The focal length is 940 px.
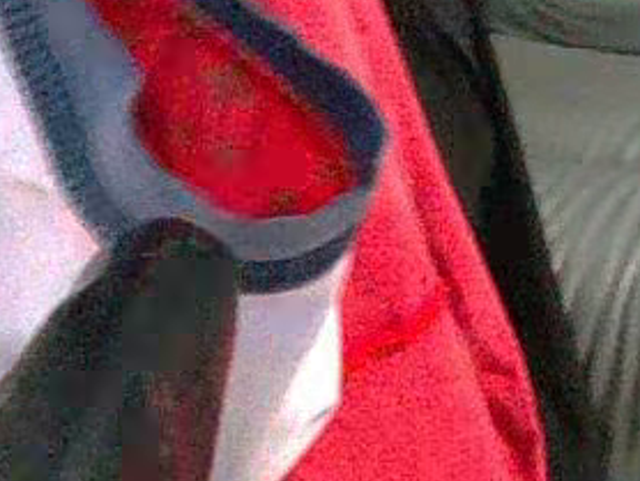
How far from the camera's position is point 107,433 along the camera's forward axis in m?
0.067

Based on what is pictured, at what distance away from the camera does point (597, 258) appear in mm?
679

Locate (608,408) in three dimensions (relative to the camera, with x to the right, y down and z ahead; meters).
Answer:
(0.209, 0.122, 0.663)

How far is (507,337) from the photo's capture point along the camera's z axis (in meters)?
0.281

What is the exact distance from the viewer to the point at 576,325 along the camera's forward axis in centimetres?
66.4

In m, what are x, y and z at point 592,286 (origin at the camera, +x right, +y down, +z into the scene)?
(0.199, 0.034, 0.667)

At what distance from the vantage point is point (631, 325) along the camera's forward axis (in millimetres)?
644

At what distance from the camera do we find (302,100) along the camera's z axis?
0.158 meters

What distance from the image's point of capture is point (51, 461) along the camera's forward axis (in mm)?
63

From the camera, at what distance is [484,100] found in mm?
610

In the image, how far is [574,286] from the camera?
673 mm

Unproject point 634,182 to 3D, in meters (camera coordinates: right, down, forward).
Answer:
(0.265, -0.049, 0.766)
